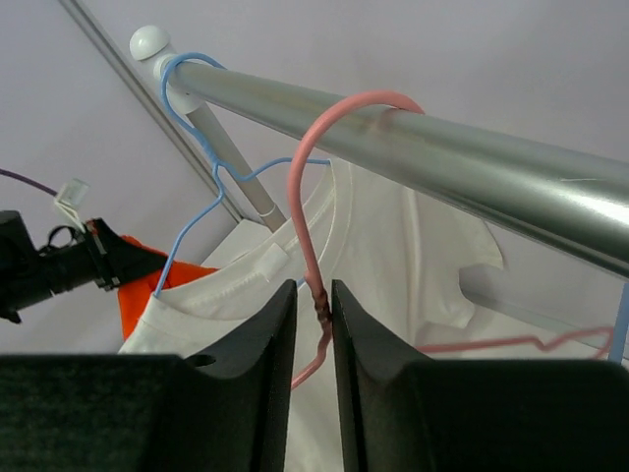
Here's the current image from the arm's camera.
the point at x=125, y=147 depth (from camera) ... 86.0 cm.
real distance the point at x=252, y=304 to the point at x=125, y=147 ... 68.3 cm.
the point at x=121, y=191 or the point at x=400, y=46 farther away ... The point at x=121, y=191.
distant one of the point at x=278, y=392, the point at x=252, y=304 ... The point at x=252, y=304.
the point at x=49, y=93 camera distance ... 73.7 cm.
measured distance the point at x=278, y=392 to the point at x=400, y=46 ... 39.1 cm.
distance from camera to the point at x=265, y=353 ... 7.9 cm.
